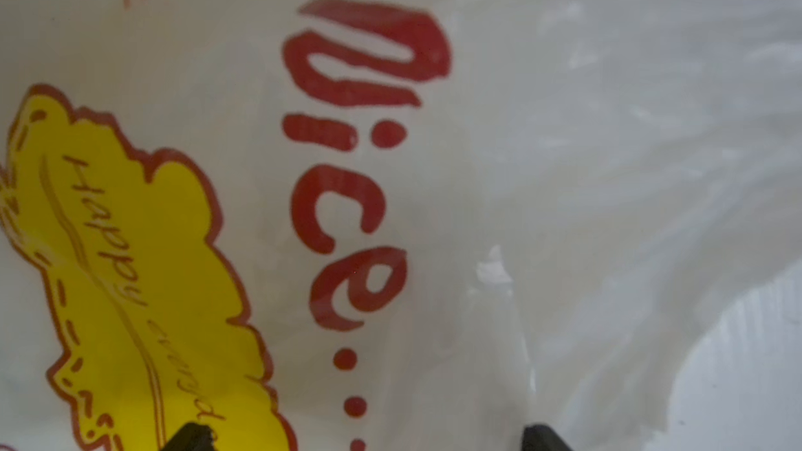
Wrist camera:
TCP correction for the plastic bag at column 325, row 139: 11 millimetres to the left, 53 millimetres up
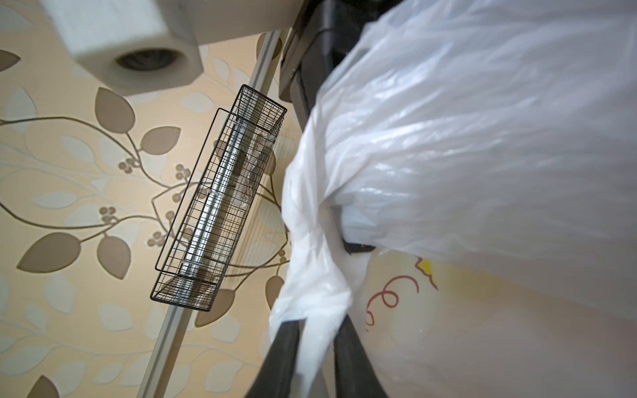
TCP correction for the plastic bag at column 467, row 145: 36 millimetres to the right, 74 millimetres up
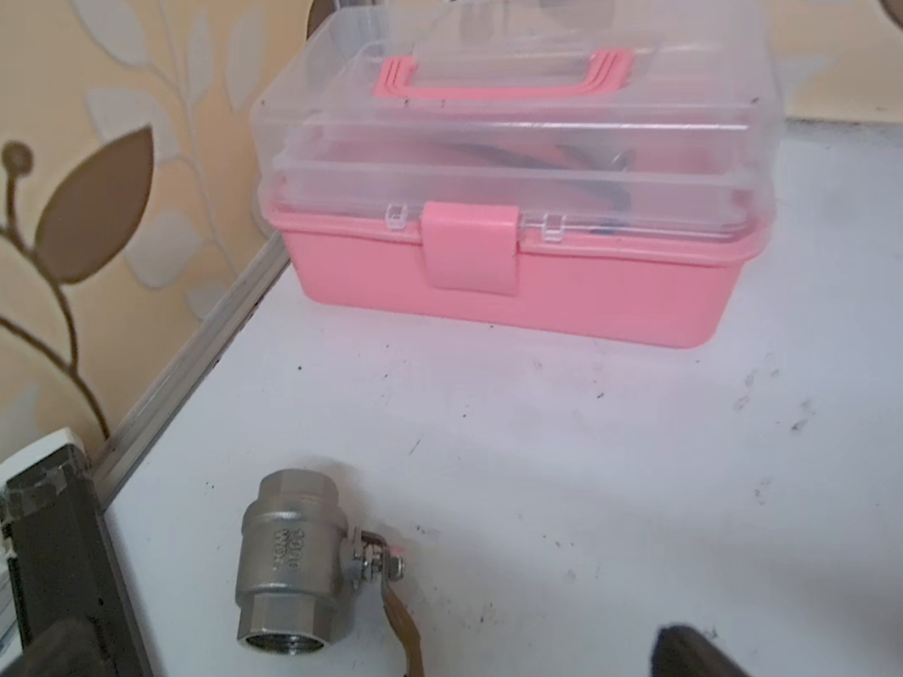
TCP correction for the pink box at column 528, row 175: 72 millimetres to the right, 28 millimetres up
